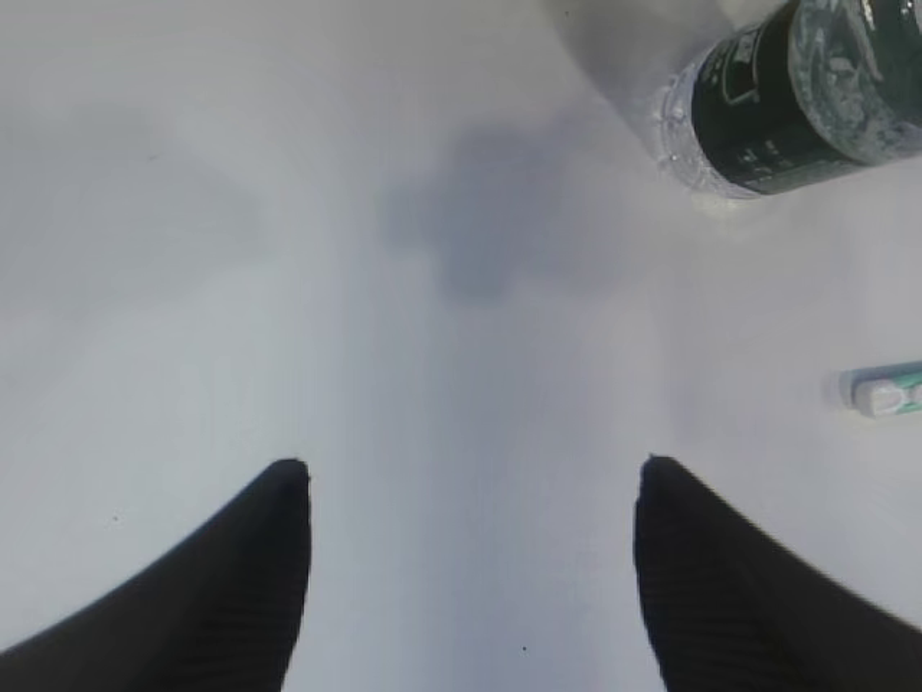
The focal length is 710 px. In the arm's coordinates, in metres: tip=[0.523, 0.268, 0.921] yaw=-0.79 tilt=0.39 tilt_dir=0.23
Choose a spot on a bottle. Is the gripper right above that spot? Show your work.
Bottle: at (808, 100)
Going straight down, the gripper lands at: (385, 389)
Gap right in the picture: about 0.108 m
Gap up in the picture: about 0.092 m
Picture right, in the arm's axes = (cos(yaw), sin(yaw)) = (cos(-0.79), sin(-0.79)) = (0.704, -0.710)
Picture up, in the arm's axes = (-sin(yaw), cos(yaw)) = (0.710, 0.704)
Move = gap right * picture right + gap up * picture up = 0.108 * (0.704, -0.710) + 0.092 * (0.710, 0.704) = (0.141, -0.012) m
Goal = tip + move = (0.523, 0.268) + (0.141, -0.012) = (0.664, 0.256) m
Length of the move = sqrt(0.141^2 + (-0.012)^2) = 0.142 m
Lined up (within 0.02 m)? 0.142 >= 0.02, so no
